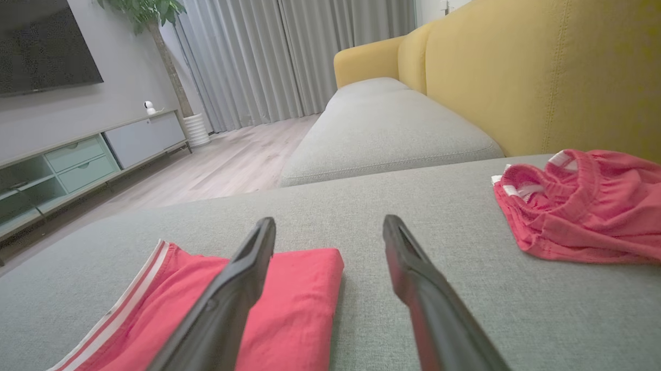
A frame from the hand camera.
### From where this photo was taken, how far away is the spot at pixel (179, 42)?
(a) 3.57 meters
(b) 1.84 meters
(a)

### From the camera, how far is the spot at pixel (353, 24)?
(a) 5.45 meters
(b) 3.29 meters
(b)

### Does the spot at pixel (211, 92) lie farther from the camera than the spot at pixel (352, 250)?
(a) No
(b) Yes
(b)

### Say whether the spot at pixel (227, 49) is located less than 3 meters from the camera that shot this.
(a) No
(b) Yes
(a)

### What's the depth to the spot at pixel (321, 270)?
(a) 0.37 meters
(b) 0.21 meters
(b)

